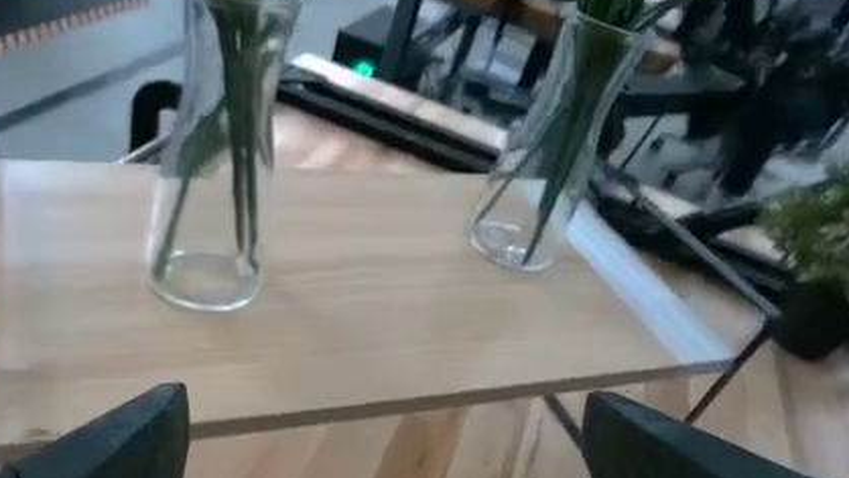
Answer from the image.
> Is the vase @ [539, 177] sitting left or right of the fingertips?
Right
> Along the approach direction, how far must the gripper still advance to reach the vase @ [539, 177]?
Approximately 279 millimetres
